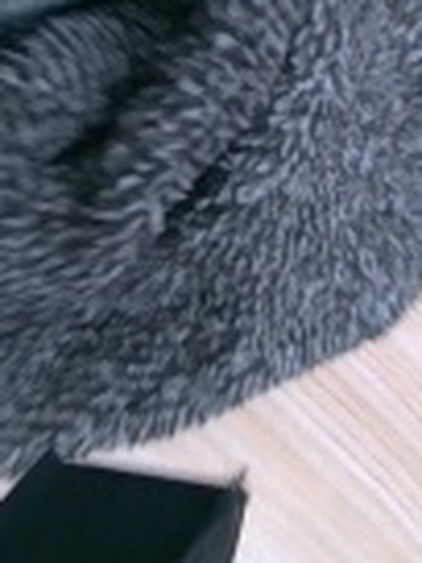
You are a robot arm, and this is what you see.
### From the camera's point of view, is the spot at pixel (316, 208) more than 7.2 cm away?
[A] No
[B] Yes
[B] Yes

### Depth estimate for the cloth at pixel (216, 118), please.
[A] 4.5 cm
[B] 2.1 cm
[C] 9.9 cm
[C] 9.9 cm

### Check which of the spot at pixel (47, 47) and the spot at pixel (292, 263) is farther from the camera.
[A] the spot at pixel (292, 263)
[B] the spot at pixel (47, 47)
[A] the spot at pixel (292, 263)

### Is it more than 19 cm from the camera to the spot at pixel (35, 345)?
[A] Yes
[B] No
[B] No

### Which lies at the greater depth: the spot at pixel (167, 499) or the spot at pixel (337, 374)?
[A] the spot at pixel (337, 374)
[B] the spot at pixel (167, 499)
[A] the spot at pixel (337, 374)

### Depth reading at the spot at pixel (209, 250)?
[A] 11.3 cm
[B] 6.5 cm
[A] 11.3 cm

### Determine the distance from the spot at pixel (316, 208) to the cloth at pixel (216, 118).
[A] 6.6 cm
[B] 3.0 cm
[B] 3.0 cm

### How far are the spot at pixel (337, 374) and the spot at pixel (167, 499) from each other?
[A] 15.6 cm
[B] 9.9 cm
[B] 9.9 cm

